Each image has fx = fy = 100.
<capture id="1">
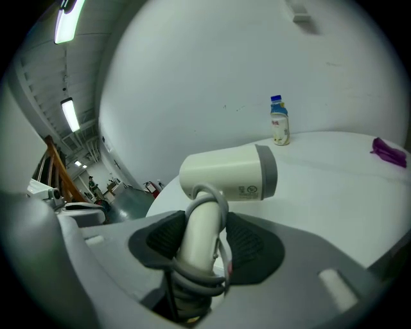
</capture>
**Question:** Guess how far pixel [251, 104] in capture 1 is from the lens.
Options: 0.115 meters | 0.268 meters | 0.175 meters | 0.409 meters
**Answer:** 0.409 meters

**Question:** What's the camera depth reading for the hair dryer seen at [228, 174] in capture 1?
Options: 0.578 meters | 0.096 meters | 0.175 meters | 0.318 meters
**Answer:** 0.096 meters

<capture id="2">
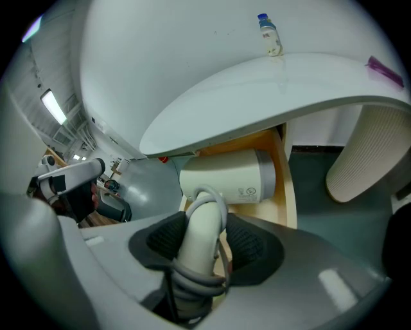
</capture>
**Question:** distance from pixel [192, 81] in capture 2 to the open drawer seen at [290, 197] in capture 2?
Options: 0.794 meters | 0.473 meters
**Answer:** 0.794 meters

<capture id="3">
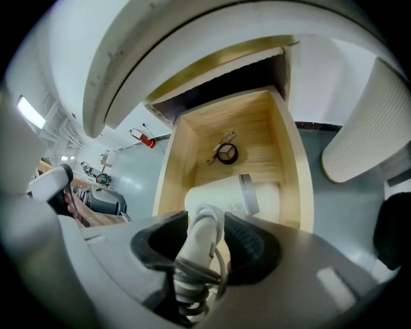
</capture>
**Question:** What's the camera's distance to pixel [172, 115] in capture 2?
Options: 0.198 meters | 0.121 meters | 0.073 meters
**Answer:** 0.198 meters

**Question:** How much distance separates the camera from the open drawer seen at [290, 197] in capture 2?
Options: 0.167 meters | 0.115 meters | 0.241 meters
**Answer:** 0.115 meters

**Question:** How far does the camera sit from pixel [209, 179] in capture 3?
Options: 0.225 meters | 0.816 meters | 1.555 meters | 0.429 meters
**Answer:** 0.225 meters

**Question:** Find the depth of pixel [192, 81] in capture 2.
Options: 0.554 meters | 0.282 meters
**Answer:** 0.554 meters

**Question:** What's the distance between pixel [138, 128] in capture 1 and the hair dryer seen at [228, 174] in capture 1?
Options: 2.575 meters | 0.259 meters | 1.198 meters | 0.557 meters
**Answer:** 1.198 meters

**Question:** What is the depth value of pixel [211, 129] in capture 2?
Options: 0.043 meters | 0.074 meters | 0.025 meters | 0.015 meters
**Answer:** 0.074 meters

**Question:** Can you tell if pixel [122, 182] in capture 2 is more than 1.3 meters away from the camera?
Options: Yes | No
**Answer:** Yes

